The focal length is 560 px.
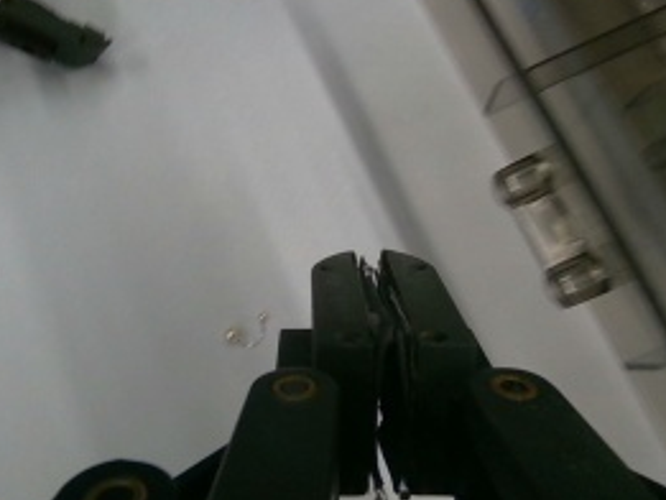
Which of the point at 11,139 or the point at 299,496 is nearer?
the point at 299,496

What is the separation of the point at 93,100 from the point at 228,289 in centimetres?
9.9

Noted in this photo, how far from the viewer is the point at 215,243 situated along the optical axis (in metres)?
0.216

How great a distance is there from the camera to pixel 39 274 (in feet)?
0.706

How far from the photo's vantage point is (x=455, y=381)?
77 millimetres

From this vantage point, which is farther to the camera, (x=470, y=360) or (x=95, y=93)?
(x=95, y=93)

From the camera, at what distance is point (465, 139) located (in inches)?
8.70

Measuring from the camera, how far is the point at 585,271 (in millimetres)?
120

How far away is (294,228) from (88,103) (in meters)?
0.103

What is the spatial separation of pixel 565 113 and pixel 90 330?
203 millimetres

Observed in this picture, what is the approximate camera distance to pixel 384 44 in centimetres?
23.1

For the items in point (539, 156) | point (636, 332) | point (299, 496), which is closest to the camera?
point (299, 496)

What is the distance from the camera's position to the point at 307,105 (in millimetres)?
227

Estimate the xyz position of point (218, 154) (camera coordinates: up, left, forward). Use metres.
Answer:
(0.038, 0.046, 0.223)

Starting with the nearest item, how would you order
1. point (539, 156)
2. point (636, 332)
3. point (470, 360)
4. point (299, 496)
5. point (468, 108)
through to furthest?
point (299, 496), point (470, 360), point (539, 156), point (636, 332), point (468, 108)

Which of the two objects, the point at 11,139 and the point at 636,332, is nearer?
the point at 636,332

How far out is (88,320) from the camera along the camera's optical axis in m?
0.211

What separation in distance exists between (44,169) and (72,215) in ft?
0.078

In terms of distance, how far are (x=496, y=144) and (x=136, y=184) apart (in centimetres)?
14.4

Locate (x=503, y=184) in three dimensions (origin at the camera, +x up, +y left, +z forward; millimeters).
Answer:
(15, -39, 127)

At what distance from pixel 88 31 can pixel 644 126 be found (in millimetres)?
212

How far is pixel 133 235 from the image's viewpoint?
217 mm

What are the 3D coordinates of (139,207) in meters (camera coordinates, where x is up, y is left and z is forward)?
(0.017, 0.078, 0.220)
